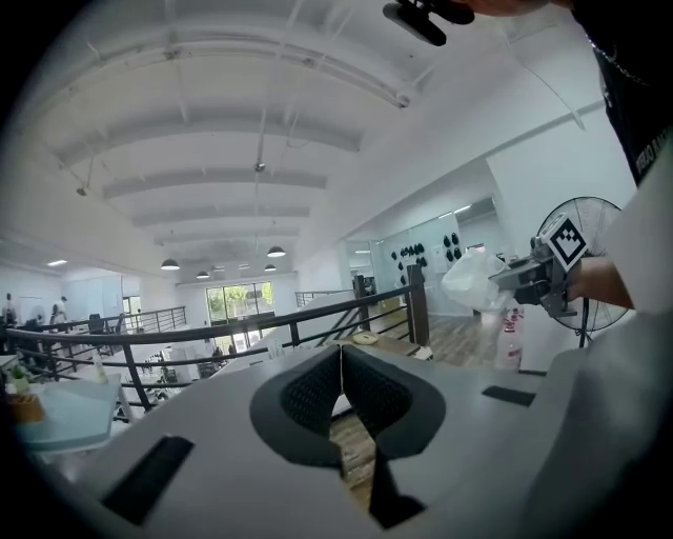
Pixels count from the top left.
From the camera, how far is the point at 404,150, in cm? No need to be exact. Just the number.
182
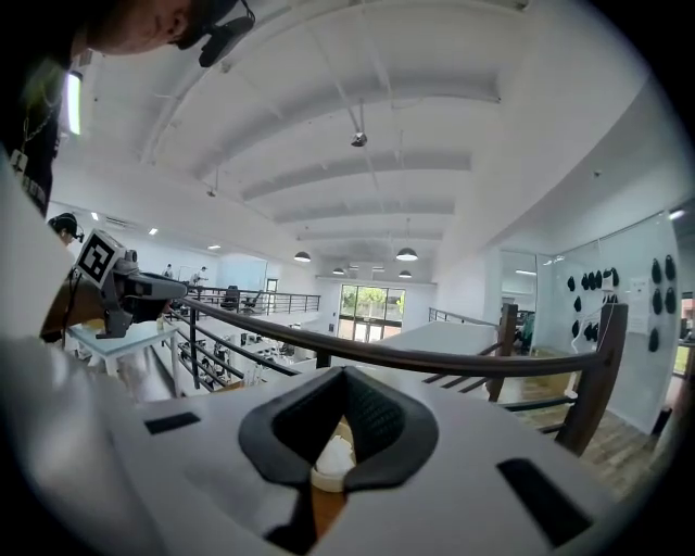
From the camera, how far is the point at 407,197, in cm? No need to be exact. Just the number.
367
